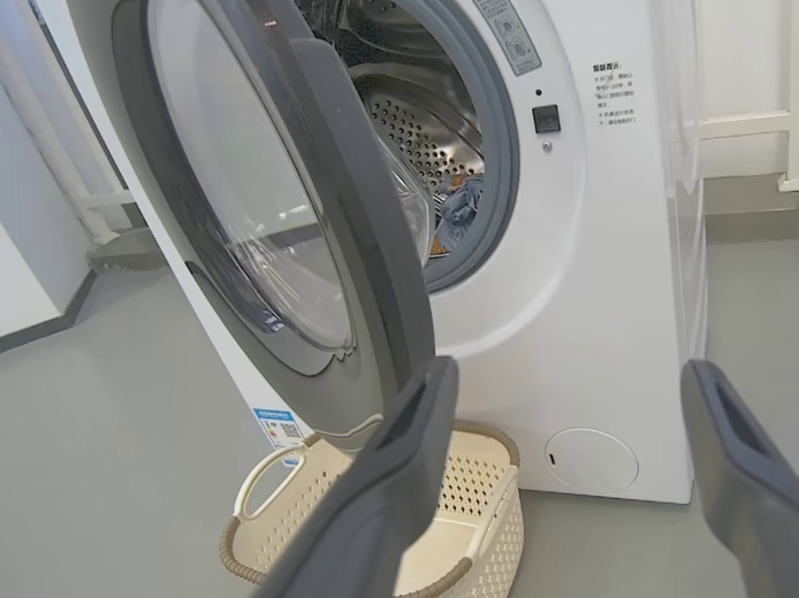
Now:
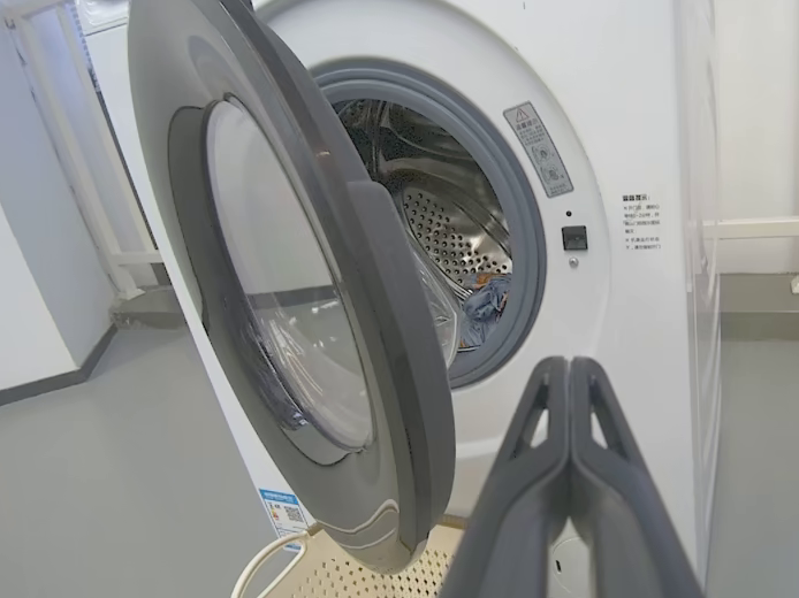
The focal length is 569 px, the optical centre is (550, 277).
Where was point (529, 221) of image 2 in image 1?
[497, 103]
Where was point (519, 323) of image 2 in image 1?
[497, 215]
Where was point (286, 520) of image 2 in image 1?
[283, 437]
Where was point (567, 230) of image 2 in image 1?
[537, 111]
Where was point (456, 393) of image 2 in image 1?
[434, 296]
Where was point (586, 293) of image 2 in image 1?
[562, 180]
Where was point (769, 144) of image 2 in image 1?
[753, 34]
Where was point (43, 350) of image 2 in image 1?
[22, 295]
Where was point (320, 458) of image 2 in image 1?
[304, 368]
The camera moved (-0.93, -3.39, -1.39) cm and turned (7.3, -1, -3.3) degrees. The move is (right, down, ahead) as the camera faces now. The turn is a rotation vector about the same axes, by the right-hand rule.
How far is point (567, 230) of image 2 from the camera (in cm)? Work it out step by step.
Same point in image 1: (537, 111)
Lens distortion: small
With the camera's turn undone = (537, 111) rotated by (-7.3, 1, 3.3) degrees = (554, 187)
Disparity in y = 187 - 230 = -43 px
Pixels from centre = 187 - 277 = -90 px
Depth = (focal length * move down - pixels from centre * move ahead) / disparity = (569 * (-3.39) - (-90) * (-1.39)) / (-43) = (-1928.91 - 125.1) / (-43) = -2054.01 / (-43) = 47.8 cm
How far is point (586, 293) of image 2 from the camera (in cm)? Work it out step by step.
Same point in image 1: (562, 180)
Lens distortion: small
With the camera's turn undone = (562, 180) rotated by (-7.3, 1, 3.3) degrees = (575, 254)
Disparity in y = 254 - 293 = -39 px
Pixels from centre = 254 - 277 = -23 px
Depth = (focal length * move down - pixels from centre * move ahead) / disparity = (569 * (-3.39) - (-23) * (-1.39)) / (-39) = (-1928.91 - 31.97) / (-39) = -1960.88 / (-39) = 50.3 cm
